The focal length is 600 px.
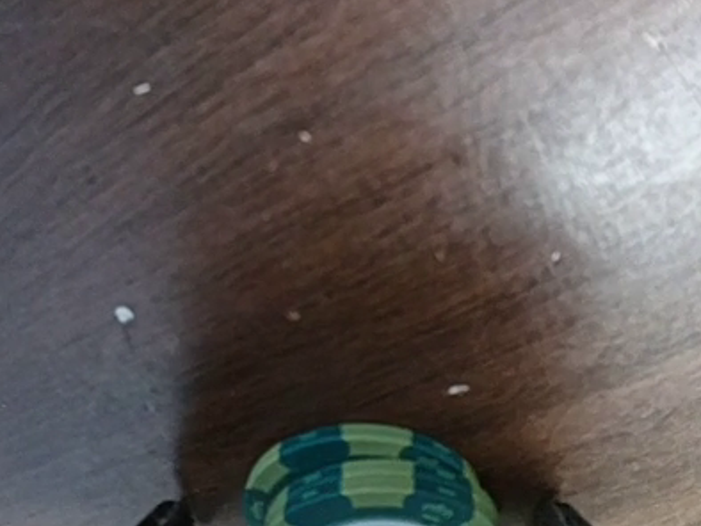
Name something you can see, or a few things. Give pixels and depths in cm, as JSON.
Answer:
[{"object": "brown table", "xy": [484, 50], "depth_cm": 6.2}]

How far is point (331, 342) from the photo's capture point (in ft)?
0.265

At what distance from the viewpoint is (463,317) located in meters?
0.078

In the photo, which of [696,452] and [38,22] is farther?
[696,452]

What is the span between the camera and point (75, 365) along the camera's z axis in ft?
0.283

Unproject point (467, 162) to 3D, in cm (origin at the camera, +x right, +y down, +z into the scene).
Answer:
(1.4, -1.2, 6.8)

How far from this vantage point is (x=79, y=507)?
0.339ft

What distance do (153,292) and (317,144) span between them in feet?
0.102

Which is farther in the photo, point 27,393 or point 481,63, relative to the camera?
point 27,393

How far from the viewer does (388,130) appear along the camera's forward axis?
2.64 inches

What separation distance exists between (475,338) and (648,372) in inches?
1.11

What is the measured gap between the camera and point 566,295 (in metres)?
0.076

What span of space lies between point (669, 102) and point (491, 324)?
0.120 feet

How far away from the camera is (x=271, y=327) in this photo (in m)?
0.080

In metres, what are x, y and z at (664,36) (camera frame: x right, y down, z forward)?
(0.037, -0.026, 0.060)

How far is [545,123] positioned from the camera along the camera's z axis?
0.066 m

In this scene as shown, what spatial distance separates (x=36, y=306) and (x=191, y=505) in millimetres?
45
